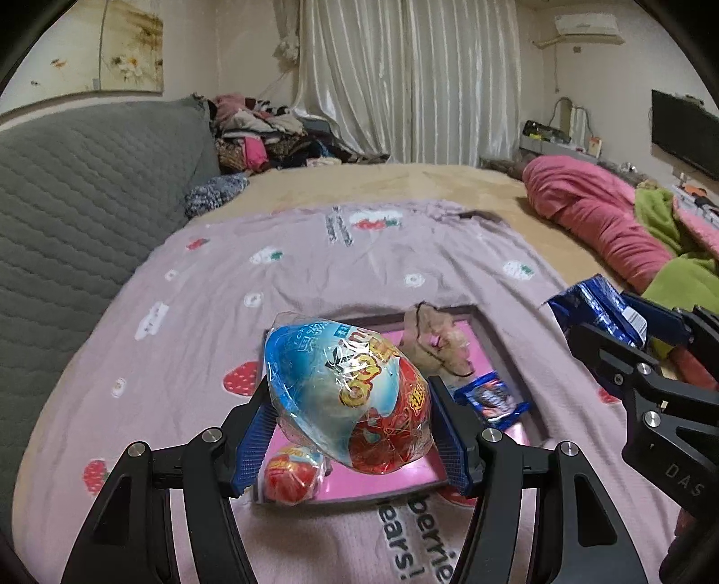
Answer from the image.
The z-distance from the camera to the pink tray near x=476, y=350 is 14 inches.
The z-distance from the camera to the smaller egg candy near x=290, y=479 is 8 inches.
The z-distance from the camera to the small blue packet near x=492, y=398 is 10 inches.
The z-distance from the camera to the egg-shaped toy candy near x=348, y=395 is 3 inches.
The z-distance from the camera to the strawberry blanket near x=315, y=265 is 20 inches.
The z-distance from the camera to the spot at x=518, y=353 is 13 inches.
